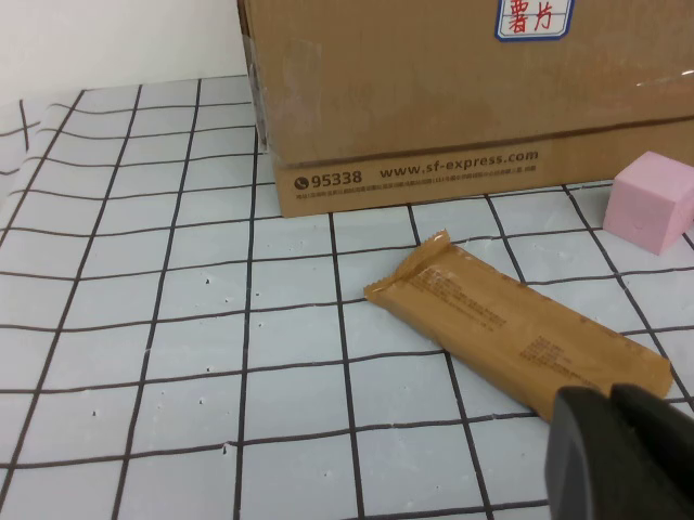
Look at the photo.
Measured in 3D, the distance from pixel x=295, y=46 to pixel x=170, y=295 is 148 mm.
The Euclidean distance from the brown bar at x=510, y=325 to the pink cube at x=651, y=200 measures 113 mm.
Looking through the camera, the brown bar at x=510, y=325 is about 304 mm away.
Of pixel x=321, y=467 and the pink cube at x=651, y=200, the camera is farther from the pink cube at x=651, y=200.
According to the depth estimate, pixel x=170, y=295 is 361 mm from the camera.
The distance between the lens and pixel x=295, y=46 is 324 mm.
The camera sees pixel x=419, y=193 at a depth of 401 mm.
